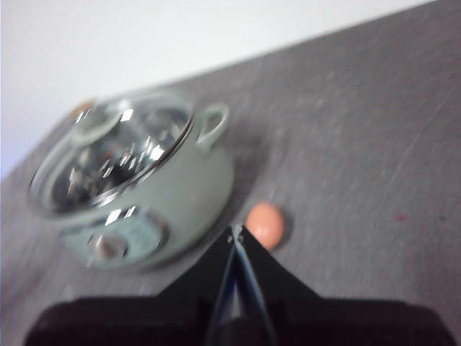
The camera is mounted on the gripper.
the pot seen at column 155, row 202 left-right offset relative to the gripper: left: 8.4 centimeters
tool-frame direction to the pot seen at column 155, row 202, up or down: down
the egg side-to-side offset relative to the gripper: right: 3.2 centimeters
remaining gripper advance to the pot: 19.4 centimeters
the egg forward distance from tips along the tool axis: 19.8 centimeters
